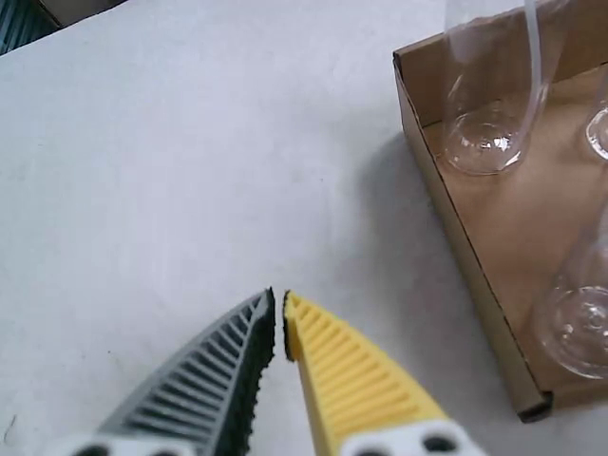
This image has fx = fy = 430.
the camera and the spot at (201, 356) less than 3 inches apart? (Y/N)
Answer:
N
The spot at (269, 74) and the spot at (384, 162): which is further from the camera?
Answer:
spot at (269, 74)
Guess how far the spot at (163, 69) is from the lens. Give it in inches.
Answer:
11.6
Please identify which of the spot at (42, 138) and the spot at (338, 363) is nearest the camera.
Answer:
spot at (338, 363)
